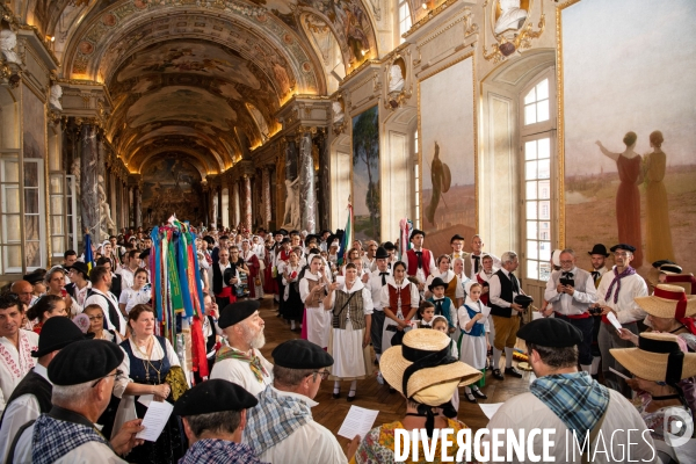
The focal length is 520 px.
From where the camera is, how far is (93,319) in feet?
15.1

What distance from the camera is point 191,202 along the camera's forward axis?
171ft

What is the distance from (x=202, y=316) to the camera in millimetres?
5309

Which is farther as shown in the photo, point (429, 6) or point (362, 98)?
point (362, 98)

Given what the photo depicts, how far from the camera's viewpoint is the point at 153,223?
52.3 m

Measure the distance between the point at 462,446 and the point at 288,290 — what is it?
893 centimetres

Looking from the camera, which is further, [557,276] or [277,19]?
[277,19]

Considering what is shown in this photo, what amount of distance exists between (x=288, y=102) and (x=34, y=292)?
15.2 metres

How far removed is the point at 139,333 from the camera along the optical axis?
4.14 metres

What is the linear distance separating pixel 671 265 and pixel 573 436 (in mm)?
4391

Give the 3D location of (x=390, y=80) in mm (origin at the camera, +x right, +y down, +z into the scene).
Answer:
(1115, -3985, 13562)

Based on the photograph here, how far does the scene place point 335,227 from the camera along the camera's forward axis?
750 inches

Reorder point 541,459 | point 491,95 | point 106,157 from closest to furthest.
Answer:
point 541,459
point 491,95
point 106,157

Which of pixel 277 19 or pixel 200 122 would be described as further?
pixel 200 122

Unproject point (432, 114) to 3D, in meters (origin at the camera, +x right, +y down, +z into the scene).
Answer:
(1.93, -2.71, 11.85)

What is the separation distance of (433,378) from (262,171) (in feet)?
92.4

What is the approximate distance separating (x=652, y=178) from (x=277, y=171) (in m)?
19.8

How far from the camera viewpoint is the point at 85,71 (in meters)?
17.7

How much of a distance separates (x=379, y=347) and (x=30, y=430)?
5936mm

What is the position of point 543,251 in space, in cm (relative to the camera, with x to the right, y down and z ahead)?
(366, 36, 966)

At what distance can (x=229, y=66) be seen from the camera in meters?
25.1

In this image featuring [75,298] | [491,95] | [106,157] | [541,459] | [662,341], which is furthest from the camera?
[106,157]

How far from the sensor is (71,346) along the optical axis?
8.19 ft
